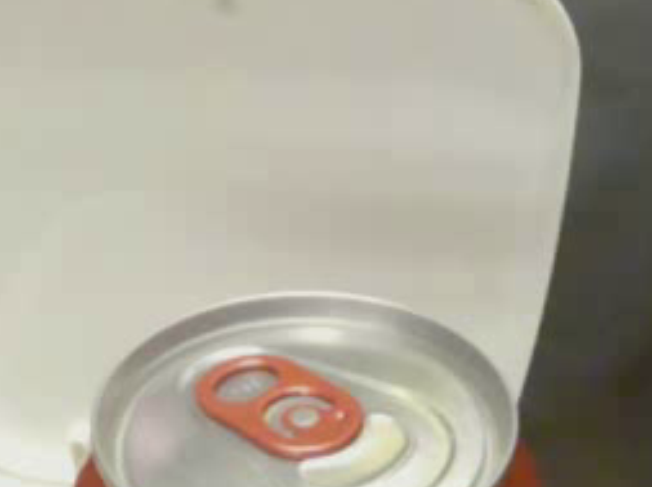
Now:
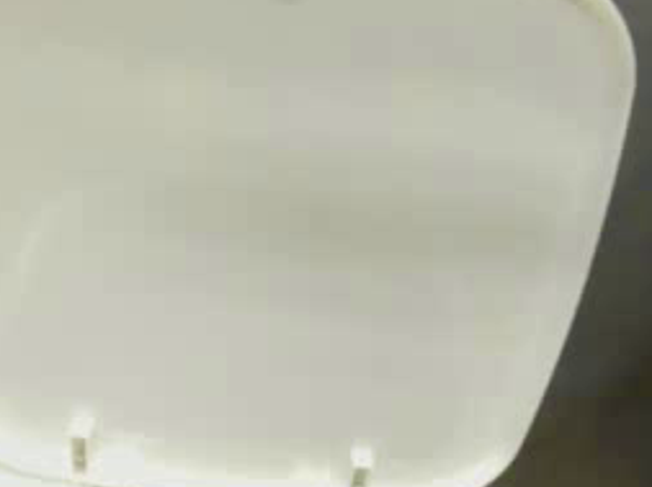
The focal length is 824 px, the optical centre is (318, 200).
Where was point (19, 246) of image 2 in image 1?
[7, 264]
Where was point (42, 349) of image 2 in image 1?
[40, 360]
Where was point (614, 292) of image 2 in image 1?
[631, 273]
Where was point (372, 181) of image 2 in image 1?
[335, 182]
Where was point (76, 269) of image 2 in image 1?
[62, 283]
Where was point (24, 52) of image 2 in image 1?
out of view
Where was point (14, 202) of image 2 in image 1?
out of view
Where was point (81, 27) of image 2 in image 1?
[41, 53]
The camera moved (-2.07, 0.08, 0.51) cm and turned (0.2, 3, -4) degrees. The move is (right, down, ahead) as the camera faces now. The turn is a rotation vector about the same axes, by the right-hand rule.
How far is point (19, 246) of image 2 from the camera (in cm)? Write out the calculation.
In image 1: (7, 264)
Lens distortion: too large to triangulate
Depth ≈ 21.6 cm
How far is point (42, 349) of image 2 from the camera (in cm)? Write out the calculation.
In image 1: (40, 360)
Lens distortion: too large to triangulate
Depth ≈ 22.9 cm
